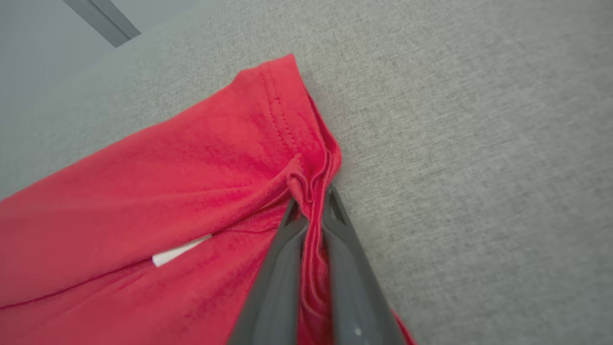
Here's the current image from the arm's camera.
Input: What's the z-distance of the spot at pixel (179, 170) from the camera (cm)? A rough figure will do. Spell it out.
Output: Twelve centimetres.
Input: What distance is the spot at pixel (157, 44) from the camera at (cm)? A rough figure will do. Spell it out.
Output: Twenty-one centimetres.
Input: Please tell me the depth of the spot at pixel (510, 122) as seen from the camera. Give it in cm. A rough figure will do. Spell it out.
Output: Ten centimetres.
